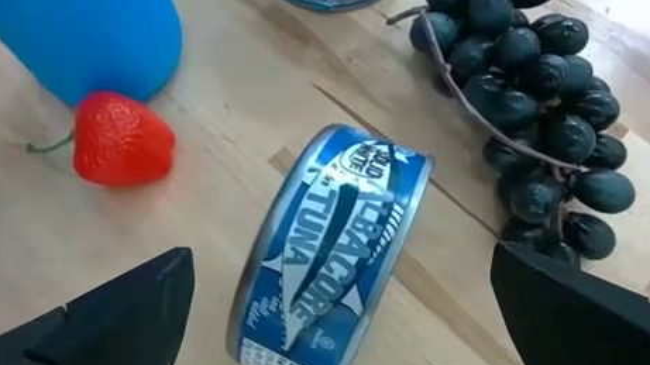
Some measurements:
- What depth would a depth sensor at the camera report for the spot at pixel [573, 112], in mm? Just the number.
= 183
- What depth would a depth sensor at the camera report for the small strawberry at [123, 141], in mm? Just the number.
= 180
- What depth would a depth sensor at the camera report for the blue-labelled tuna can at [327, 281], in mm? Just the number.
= 110
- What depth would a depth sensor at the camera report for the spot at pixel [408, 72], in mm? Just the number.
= 229
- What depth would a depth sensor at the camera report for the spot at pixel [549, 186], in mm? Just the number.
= 175
